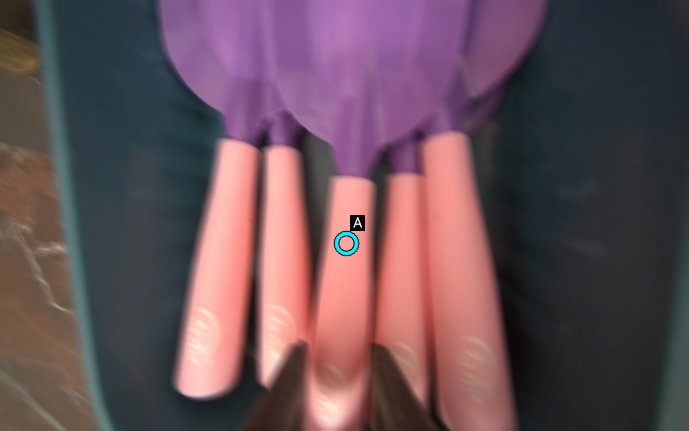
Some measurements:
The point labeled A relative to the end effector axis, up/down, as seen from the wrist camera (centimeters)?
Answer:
Up by 3.7 cm.
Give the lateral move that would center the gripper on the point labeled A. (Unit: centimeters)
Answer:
Right by 0.3 cm.
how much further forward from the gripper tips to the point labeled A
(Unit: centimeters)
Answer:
1.7 cm.
